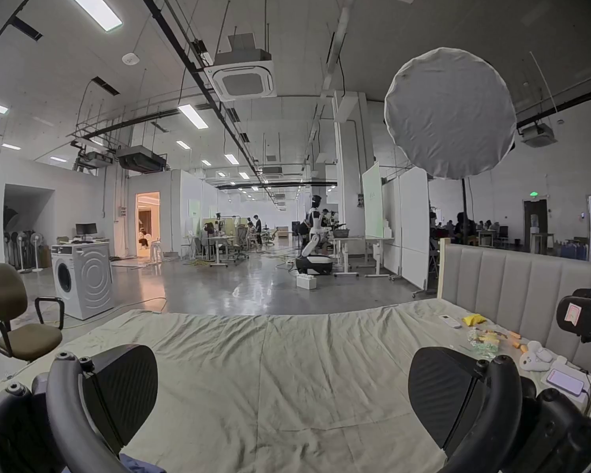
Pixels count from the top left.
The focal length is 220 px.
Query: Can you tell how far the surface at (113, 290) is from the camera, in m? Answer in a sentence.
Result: The surface at (113, 290) sits about 2.89 m away.
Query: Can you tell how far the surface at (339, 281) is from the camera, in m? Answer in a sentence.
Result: The surface at (339, 281) sits about 3.83 m away.
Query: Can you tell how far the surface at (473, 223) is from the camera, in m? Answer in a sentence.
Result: The surface at (473, 223) sits about 3.56 m away.
